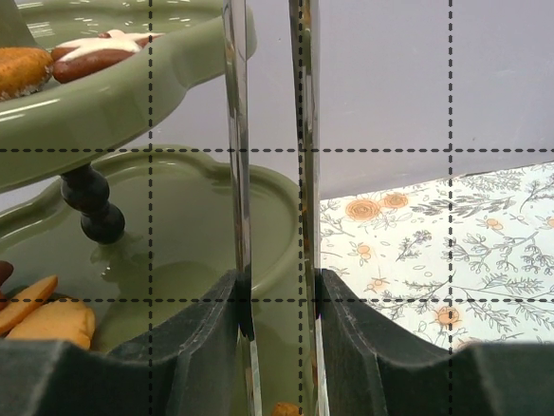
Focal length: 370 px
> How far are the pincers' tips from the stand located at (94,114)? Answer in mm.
87 millimeters.
